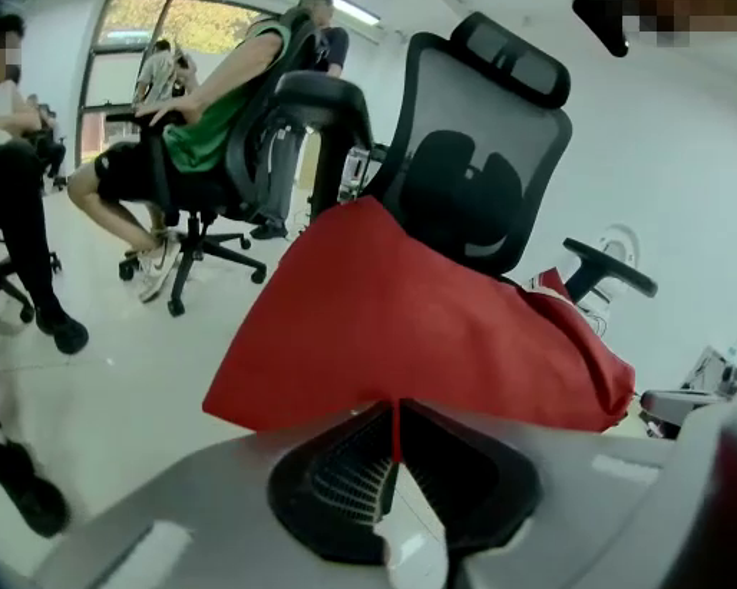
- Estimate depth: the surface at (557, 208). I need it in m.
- Roughly 1.181 m.
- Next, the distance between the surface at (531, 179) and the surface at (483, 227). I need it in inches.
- About 7.6 in apart.
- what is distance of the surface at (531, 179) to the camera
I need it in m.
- Roughly 0.435 m.
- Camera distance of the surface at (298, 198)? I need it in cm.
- Somewhere near 243.6 cm.
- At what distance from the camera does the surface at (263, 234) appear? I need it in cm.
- 121.4 cm or so.
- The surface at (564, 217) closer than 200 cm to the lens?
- Yes
